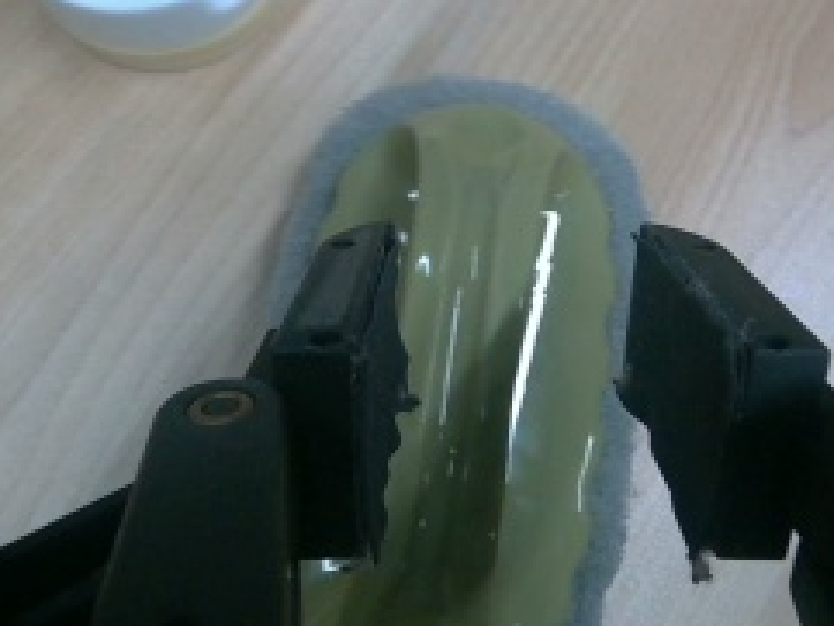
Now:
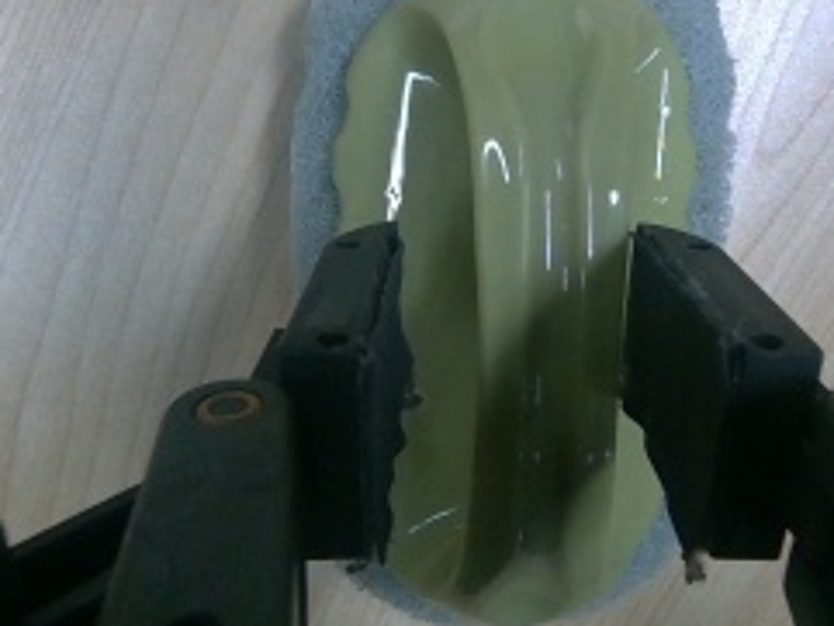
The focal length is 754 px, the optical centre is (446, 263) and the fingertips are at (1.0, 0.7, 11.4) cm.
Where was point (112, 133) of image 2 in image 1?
[145, 221]
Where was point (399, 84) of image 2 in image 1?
[377, 193]
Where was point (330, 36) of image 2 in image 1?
[333, 151]
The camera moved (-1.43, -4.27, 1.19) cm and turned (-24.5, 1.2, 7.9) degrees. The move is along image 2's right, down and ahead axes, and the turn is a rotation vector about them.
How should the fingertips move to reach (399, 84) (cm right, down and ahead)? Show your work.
In image 1: (377, 193)
Lens distortion: small
Without the rotation = (377, 193) rotated by (24.5, -1.2, -7.9) degrees = (315, -154)
Parallax in y = -154 - 84 = -238 px
Pixels from centre = -154 - 263 = -417 px
Depth = (focal length · move down - pixels from centre · move ahead) / parallax = (754 · (-4.27) - (-417) · 1.19) / (-238) = (-3219.58 - (-496.23)) / (-238) = -2723.35 / (-238) = 11.4 cm
Right of the camera = (x - centre x) · depth / focal length = (399 - 446) · 11.4 / 754 = -0.7 cm
Down from the camera = (y - centre y) · depth / focal length = (84 - 263) · 11.4 / 754 = -2.7 cm
Offset = (right, down, depth) - fingertips = (-0.7, -2.7, 11.4) - (1.0, 0.7, 11.4) = (-1.7, -3.4, 0.0) cm
If I closed now, would that point be between the fingertips? no
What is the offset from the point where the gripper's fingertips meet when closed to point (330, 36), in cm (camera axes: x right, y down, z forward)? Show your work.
In image 1: (333, 151)
Lens distortion: small
Without the rotation = (333, 151) rotated by (24.5, -1.2, -7.9) degrees = (254, -203)
Parallax in y = -203 - 36 = -239 px
Pixels from centre = -203 - 263 = -466 px
Depth = (focal length · move down - pixels from centre · move ahead) / parallax = (754 · (-4.27) - (-466) · 1.19) / (-239) = (-3219.58 - (-554.54)) / (-239) = -2665.04 / (-239) = 11.2 cm
Right of the camera = (x - centre x) · depth / focal length = (330 - 446) · 11.2 / 754 = -1.7 cm
Down from the camera = (y - centre y) · depth / focal length = (36 - 263) · 11.2 / 754 = -3.4 cm
Offset = (right, down, depth) - fingertips = (-1.7, -3.4, 11.2) - (1.0, 0.7, 11.4) = (-2.7, -4.1, -0.2) cm
If I closed now, would that point be between the fingertips? no
